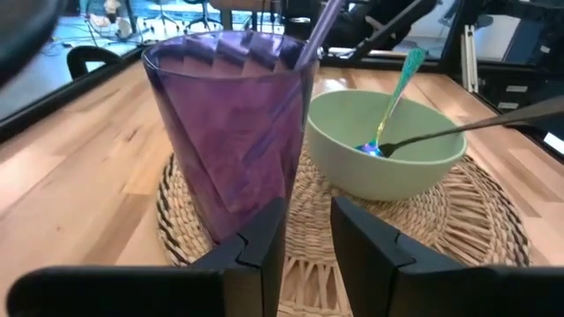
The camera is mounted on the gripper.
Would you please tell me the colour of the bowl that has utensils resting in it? The bowl is pale green.
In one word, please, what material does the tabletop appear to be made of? Wood
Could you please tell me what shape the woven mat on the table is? Round, like a disc
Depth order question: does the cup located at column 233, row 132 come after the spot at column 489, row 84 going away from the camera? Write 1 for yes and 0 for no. 0
